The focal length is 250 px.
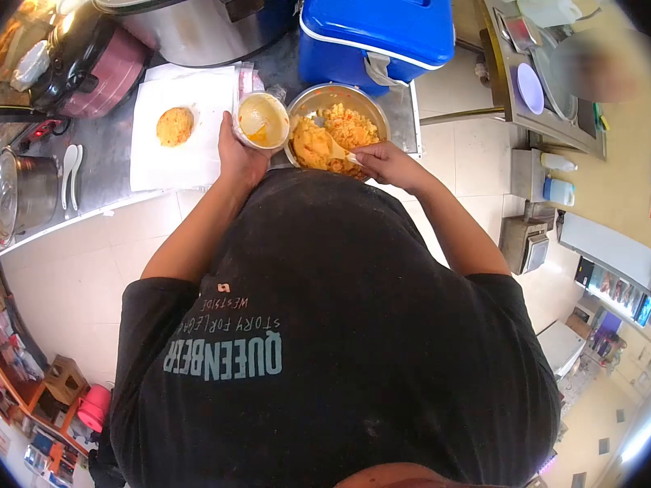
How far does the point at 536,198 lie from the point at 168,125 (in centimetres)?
256.1

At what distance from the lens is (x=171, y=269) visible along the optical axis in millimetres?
310

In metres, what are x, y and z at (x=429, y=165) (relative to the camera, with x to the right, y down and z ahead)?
(0.660, -0.497, 1.441)

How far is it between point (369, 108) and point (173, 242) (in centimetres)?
44.2

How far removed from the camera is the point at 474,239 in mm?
341

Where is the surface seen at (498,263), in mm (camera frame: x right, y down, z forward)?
(276, 32, 330)

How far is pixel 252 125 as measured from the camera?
396 mm

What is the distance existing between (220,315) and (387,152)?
13.97 inches

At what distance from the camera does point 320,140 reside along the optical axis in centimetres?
42.7

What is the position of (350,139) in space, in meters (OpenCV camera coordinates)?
(0.051, -0.214, 0.479)

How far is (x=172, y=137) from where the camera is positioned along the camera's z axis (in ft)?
1.35

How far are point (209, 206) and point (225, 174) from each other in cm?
5.6

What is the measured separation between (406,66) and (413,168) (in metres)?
0.17

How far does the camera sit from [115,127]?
39.7cm

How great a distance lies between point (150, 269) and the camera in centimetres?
30.5

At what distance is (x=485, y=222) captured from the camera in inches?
66.40

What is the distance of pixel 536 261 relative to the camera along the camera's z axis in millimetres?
1617
